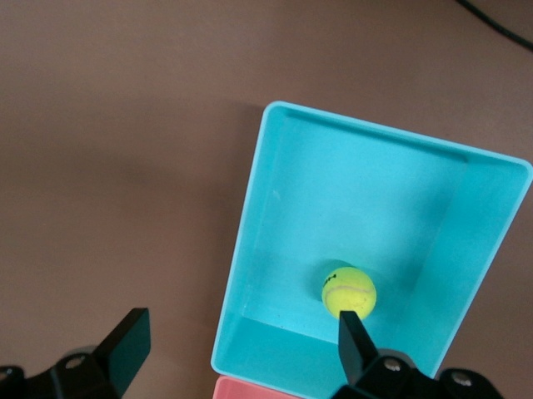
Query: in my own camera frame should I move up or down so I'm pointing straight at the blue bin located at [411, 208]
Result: Up
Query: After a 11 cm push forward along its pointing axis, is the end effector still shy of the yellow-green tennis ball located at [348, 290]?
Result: Yes
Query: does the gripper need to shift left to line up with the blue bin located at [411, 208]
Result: No
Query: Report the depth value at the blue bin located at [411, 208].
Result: 39.5 cm
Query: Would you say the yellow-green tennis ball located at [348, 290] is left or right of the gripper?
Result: Right
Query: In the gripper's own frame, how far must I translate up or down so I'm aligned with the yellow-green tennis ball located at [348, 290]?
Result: Down by 7.1 cm
